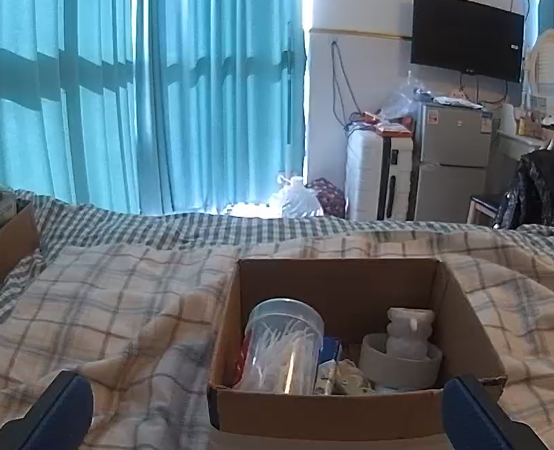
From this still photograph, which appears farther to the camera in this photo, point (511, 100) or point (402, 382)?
point (511, 100)

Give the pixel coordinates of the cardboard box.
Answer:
(338,414)

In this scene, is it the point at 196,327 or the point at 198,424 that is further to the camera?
the point at 196,327

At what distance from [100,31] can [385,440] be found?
6.028ft

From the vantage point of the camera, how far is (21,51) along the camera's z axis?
101.6 cm

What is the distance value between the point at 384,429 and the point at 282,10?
7.859 ft

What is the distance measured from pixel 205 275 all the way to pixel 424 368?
320 millimetres

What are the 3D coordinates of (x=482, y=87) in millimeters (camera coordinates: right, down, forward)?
(1224, -841, 2236)

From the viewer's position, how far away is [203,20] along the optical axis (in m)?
2.199

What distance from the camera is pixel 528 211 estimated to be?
4.535 ft

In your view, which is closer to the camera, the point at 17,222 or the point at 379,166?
the point at 17,222

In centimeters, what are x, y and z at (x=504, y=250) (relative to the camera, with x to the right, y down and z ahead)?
(33.6, 3.3, 56.3)

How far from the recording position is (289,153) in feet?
8.236

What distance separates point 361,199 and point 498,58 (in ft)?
4.089

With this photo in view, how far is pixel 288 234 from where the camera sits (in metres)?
0.700

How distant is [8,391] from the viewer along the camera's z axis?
0.326 meters

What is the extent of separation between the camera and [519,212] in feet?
4.561

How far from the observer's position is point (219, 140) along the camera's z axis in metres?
2.459
